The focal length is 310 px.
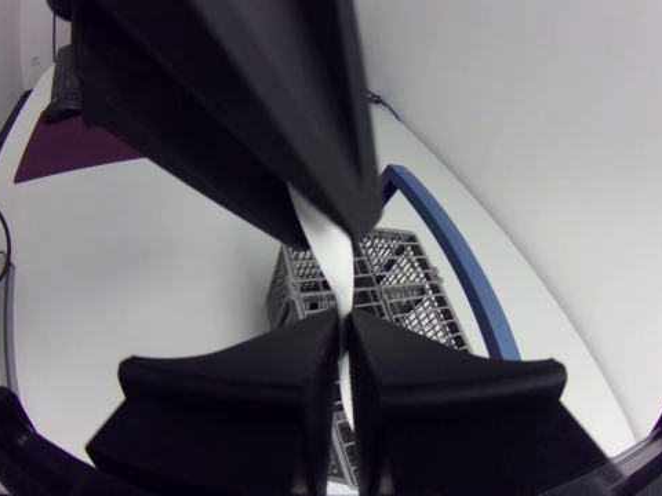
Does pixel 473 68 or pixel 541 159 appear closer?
pixel 541 159

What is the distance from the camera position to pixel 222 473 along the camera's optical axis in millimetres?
30

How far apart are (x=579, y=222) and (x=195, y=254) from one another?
2.228 ft

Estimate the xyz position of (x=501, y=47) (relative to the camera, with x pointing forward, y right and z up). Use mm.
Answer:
(514, 374, 443)

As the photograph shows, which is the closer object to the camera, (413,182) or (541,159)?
(413,182)

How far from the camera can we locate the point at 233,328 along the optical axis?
0.325 m

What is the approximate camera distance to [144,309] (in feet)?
0.981

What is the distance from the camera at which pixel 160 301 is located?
312mm

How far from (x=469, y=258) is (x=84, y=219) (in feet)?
1.467

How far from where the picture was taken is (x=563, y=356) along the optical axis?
0.454 meters

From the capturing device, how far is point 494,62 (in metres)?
0.544

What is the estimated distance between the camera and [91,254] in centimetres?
30.8

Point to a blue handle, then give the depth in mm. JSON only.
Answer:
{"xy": [457, 262], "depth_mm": 177}

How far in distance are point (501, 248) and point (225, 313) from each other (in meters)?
0.545

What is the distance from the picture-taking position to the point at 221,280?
0.357 m

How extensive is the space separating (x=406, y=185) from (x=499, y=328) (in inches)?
4.81

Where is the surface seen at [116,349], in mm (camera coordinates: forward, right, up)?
(259, -224, -108)
